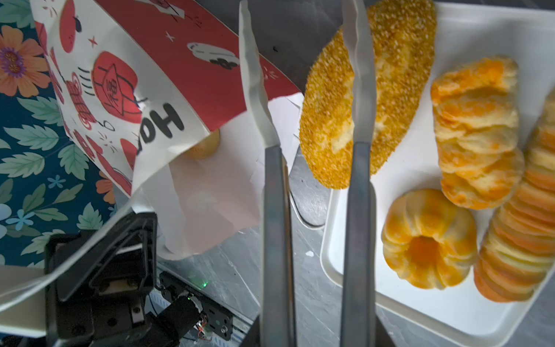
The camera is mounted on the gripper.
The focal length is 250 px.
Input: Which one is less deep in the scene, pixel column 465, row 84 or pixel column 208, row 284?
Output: pixel column 465, row 84
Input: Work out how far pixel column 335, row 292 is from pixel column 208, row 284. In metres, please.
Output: 0.284
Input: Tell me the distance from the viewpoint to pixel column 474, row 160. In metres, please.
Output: 0.173
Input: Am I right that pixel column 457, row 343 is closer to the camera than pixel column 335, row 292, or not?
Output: yes
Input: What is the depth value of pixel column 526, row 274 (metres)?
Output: 0.184
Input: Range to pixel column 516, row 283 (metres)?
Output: 0.189
